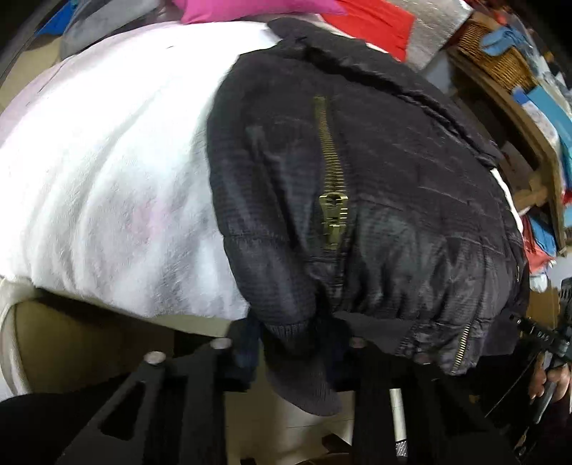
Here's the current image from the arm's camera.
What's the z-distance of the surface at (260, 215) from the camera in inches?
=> Looks like 3.4 in.
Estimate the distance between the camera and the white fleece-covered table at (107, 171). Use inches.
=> I'd estimate 3.9 in.
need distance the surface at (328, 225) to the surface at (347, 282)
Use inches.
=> Just about 1.2 in.
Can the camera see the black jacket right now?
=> Yep.
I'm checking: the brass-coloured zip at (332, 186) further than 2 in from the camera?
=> Yep.
